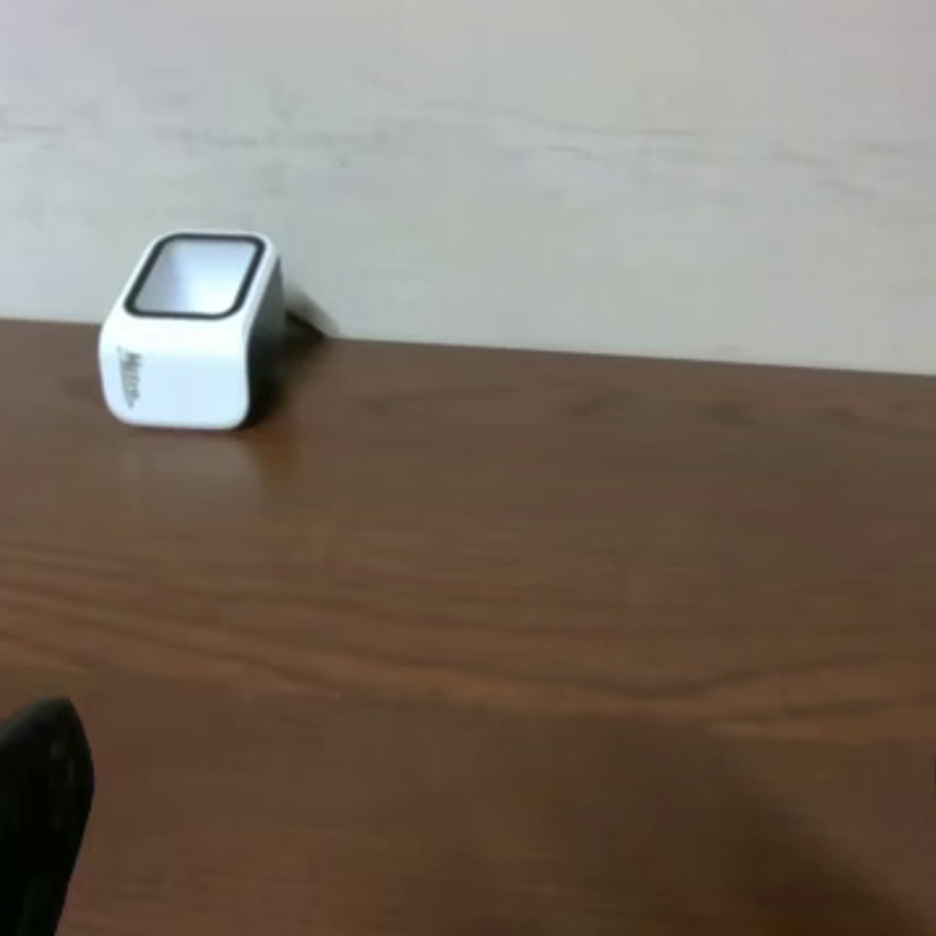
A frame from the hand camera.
the small white barcode scanner distance from fingertips	17 inches
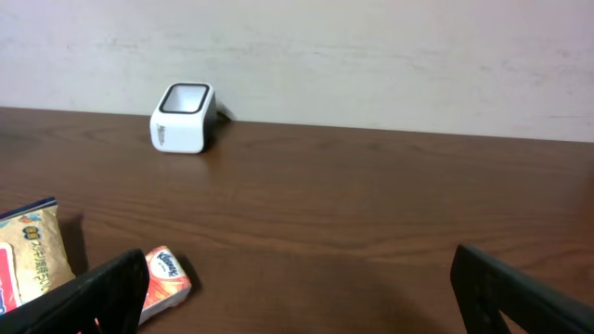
the snack bag seen at (x=30, y=230) distance from fingertips	13 inches
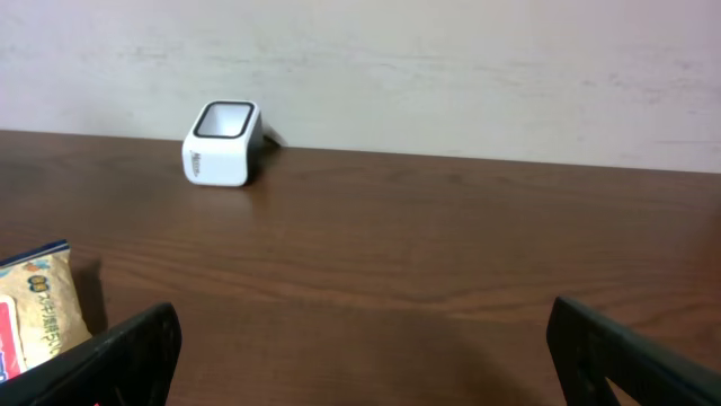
the snack bag seen at (x=36, y=280) distance from fingertips	13 inches
